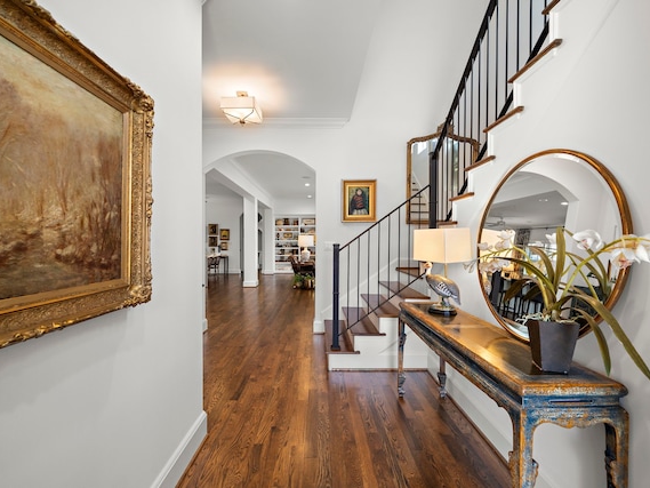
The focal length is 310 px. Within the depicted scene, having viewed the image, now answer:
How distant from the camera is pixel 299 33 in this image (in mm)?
2387

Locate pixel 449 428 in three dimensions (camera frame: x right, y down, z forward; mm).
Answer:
(844, 1248, 2121)

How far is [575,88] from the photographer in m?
1.36

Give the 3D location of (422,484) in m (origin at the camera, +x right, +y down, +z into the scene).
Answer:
(0.50, 1.25, 1.63)

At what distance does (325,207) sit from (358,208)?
0.45m

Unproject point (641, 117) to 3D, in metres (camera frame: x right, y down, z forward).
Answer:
(1.08, -0.43, 1.07)

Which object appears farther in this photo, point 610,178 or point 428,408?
point 428,408

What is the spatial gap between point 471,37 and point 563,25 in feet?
10.3

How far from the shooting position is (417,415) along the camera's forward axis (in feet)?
7.45

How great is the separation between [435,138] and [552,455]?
3608 millimetres

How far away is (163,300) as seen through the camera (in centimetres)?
149

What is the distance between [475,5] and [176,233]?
438 cm

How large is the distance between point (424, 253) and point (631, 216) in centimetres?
121

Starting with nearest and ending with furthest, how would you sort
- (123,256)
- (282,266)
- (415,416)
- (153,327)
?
1. (123,256)
2. (153,327)
3. (415,416)
4. (282,266)

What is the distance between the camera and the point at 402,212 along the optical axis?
14.0 feet

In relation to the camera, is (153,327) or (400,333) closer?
(153,327)

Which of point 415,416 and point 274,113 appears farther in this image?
point 274,113

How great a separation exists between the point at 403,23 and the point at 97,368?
177 inches

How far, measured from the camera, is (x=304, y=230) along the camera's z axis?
11972mm

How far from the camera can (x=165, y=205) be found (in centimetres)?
150

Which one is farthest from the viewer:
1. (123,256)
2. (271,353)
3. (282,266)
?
(282,266)

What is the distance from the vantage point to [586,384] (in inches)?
42.9

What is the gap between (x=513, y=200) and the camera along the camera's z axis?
1.74 metres
